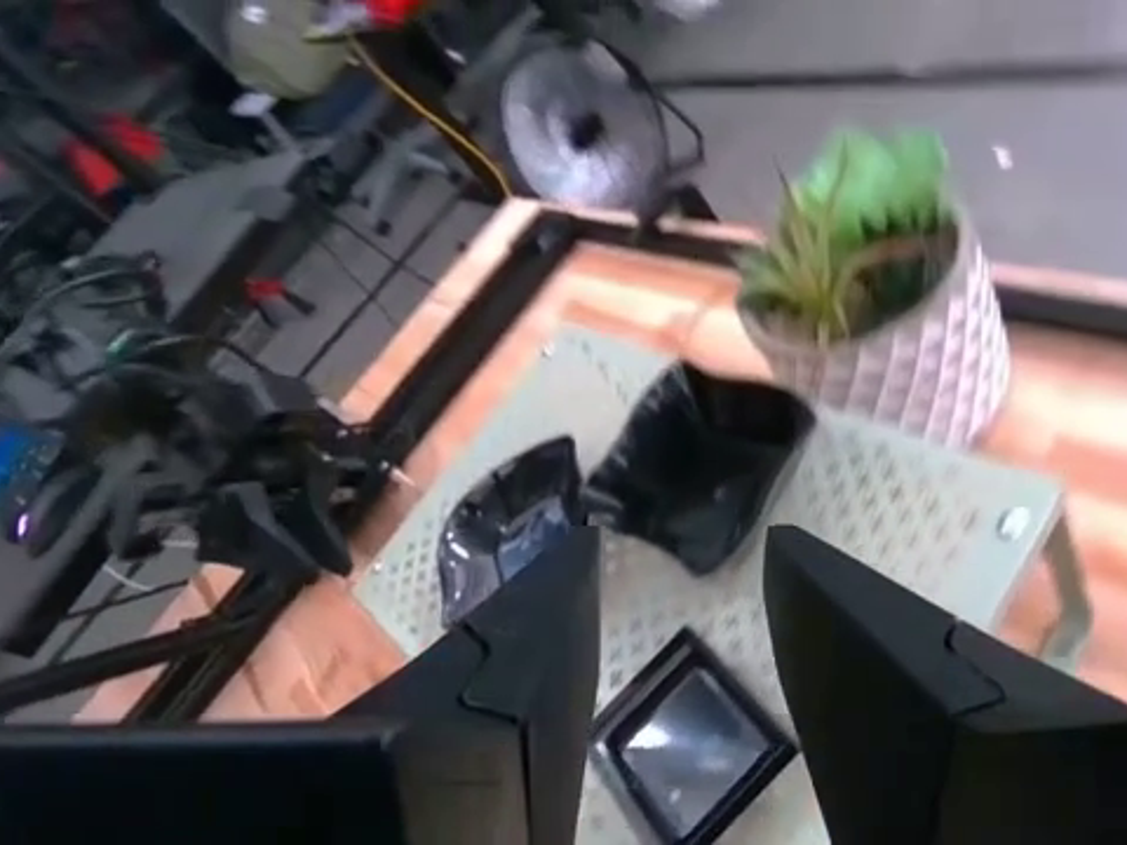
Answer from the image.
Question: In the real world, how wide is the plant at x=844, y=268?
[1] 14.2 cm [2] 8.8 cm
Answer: 2

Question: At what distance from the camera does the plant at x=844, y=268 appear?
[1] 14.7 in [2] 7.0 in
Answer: 1

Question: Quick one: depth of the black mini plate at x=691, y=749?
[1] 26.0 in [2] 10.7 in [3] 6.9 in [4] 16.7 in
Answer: 2

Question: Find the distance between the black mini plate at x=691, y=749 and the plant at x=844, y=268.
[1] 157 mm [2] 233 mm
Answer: 2

